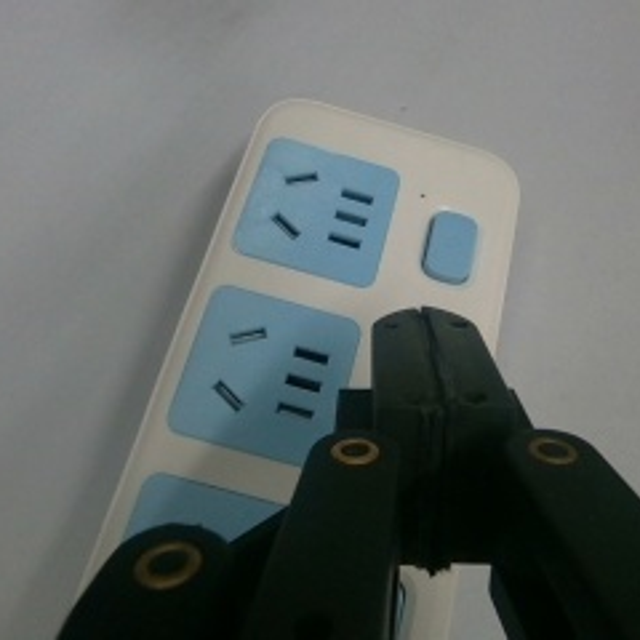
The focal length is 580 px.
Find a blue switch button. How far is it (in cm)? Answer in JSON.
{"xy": [449, 246], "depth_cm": 14.0}
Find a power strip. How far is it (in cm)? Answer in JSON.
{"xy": [366, 225], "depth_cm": 14.0}
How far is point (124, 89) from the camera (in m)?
0.18
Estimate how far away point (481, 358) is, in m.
0.09
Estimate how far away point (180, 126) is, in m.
0.18
